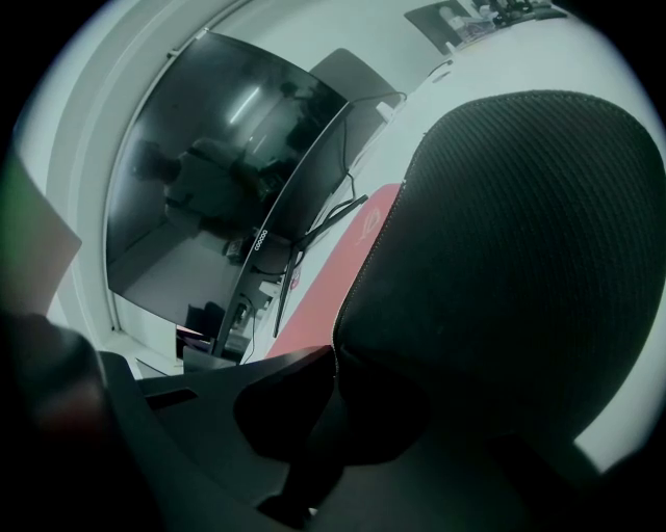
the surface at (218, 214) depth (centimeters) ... 23.7
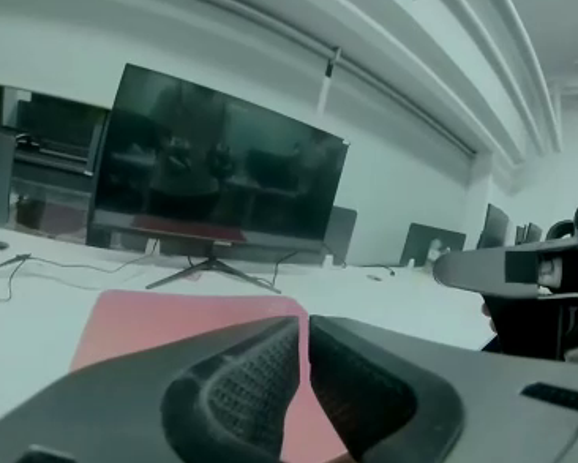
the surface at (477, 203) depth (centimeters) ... 196.1
